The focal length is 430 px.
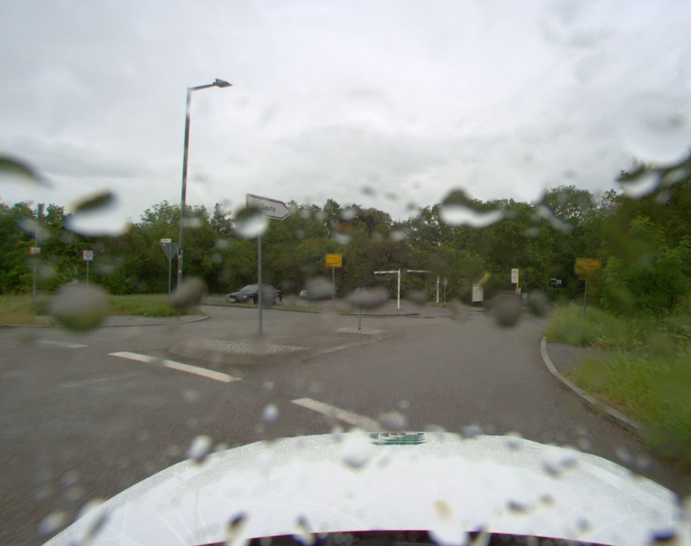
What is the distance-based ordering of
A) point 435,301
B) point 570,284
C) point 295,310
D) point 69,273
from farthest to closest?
point 570,284, point 69,273, point 435,301, point 295,310

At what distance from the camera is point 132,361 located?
7.15 m

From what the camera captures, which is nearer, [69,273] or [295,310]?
[295,310]

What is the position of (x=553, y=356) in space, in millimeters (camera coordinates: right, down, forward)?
(4338, 1718, 8547)

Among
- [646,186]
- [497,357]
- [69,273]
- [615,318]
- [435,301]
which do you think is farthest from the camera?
[69,273]

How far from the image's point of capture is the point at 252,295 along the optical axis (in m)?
27.5

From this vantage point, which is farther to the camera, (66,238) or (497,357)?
(66,238)

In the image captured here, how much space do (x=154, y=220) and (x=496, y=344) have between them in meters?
51.8

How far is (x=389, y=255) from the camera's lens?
142 feet

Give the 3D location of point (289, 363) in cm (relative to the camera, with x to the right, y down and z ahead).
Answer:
(-87, 146, 712)

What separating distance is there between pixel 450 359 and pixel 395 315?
1325cm

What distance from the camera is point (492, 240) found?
56.4m

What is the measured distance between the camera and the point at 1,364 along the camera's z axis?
698cm

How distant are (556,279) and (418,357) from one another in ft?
188

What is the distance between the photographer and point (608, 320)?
38.5 feet

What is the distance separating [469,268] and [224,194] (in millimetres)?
34863

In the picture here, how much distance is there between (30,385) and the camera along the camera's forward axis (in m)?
5.77

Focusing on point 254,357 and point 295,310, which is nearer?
point 254,357

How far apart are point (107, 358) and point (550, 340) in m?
10.0

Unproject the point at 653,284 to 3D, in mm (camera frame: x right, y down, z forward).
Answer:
(8974, 348, 11694)

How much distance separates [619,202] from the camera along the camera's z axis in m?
16.6

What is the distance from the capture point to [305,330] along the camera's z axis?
1209cm

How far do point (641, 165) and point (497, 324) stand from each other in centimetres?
843
